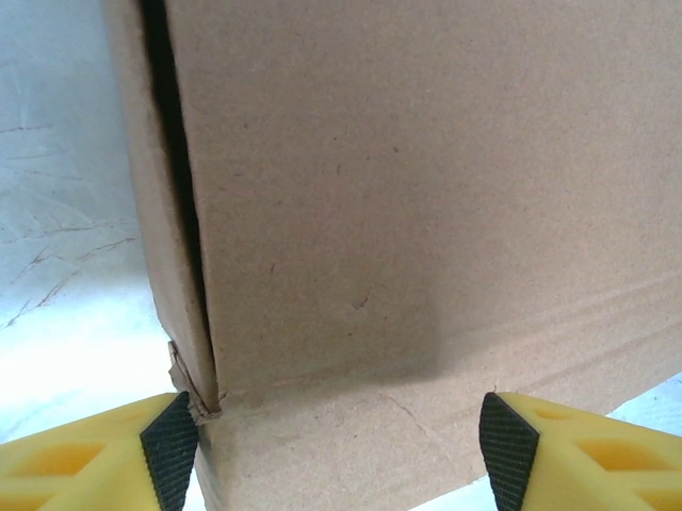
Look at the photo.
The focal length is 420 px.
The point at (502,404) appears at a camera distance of eight centimetres.
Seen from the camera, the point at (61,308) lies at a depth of eleven centimetres.
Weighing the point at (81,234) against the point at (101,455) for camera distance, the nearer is the point at (101,455).
